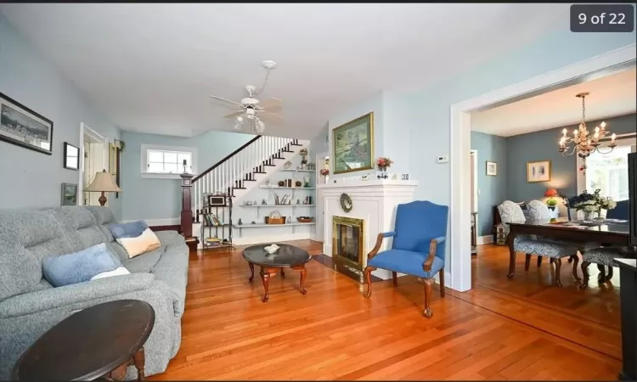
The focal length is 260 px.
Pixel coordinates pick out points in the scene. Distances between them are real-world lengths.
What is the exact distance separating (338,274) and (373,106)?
2277mm

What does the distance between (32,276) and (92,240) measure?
3.11 ft

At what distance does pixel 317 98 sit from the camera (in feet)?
11.5

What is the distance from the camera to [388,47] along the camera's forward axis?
7.47ft

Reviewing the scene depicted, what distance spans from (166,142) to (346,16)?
225 inches

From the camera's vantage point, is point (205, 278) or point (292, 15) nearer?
point (292, 15)

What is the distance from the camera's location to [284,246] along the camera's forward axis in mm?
3381

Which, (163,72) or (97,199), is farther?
(97,199)

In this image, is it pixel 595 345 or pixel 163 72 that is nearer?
pixel 595 345

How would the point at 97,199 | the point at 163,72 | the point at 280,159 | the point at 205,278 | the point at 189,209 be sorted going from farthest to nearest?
the point at 280,159 → the point at 189,209 → the point at 97,199 → the point at 205,278 → the point at 163,72

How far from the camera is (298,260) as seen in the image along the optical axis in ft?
9.02

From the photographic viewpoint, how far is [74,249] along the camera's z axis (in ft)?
6.54

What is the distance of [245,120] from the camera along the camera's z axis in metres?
4.33

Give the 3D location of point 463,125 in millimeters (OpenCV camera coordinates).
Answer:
(1564, -711, 2811)

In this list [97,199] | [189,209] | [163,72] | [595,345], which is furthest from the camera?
[189,209]

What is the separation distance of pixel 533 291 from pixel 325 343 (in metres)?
2.39

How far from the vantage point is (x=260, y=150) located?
610 cm

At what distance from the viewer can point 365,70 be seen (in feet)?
8.96

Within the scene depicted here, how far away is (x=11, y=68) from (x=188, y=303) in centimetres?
236

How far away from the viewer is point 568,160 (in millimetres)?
3465

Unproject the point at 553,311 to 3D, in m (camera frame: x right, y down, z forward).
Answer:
(2.05, 1.05, 2.27)

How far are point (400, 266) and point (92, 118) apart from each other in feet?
14.7

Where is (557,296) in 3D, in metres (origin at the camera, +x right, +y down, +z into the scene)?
(2.37, 1.05, 2.58)
